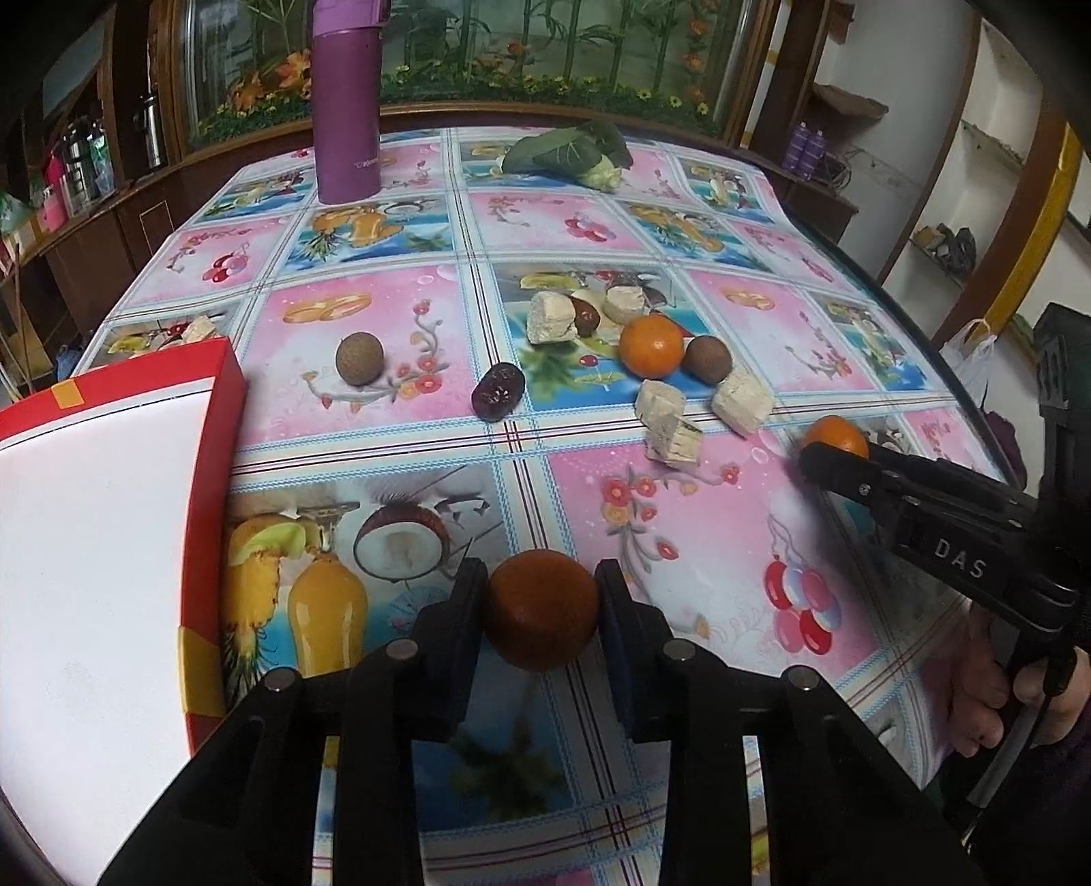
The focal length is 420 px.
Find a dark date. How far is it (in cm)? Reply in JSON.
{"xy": [497, 399], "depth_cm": 16.5}
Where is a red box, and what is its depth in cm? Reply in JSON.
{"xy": [204, 477], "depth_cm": 11.1}
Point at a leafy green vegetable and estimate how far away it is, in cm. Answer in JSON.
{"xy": [569, 154], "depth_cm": 34.8}
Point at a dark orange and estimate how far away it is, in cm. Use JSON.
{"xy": [541, 610], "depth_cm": 10.0}
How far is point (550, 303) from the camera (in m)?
0.19
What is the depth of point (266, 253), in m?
0.24
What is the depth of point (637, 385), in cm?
19.8
